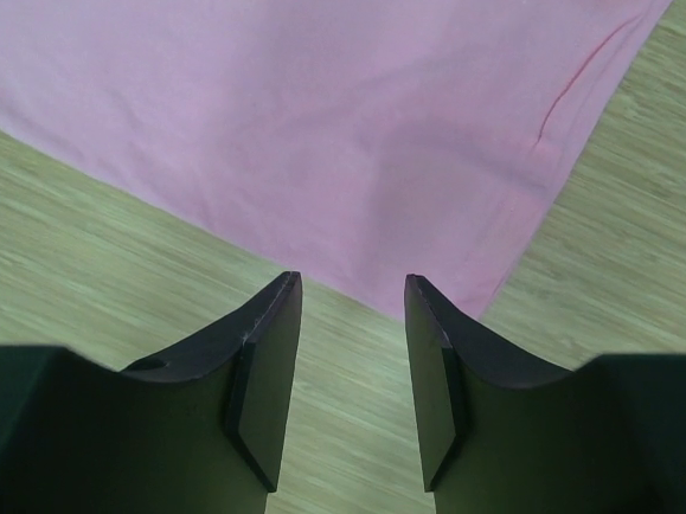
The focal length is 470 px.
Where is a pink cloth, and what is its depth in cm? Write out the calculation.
Pixel: (371, 114)
Edge pixels: (6, 130), (590, 130)
Span in pixels = 590 − 6 = 584 px
Physical span ≈ 30.8 cm
Depth = focal length × physical span / span in pixels = 470 × 30.8 / 584 = 24.8 cm
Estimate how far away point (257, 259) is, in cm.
25.0
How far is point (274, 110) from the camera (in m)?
0.239
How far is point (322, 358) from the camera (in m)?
0.256
